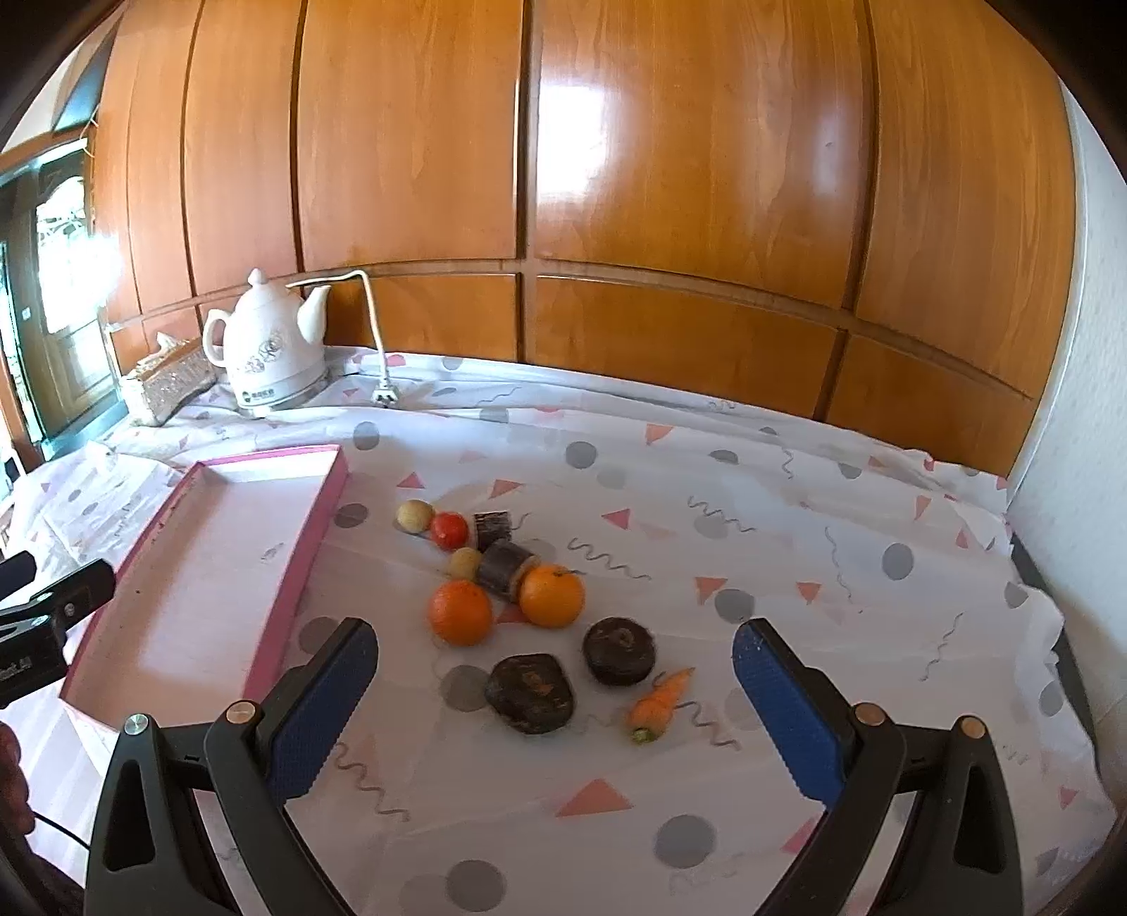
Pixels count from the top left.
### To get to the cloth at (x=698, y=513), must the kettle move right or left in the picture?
Right

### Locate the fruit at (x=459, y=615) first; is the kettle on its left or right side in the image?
Left

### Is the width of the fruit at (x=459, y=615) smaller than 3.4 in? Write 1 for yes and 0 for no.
1

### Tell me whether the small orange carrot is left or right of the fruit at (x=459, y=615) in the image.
Right

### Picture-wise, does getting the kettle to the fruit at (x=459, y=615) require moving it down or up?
Down

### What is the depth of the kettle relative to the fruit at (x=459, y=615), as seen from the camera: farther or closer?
Farther

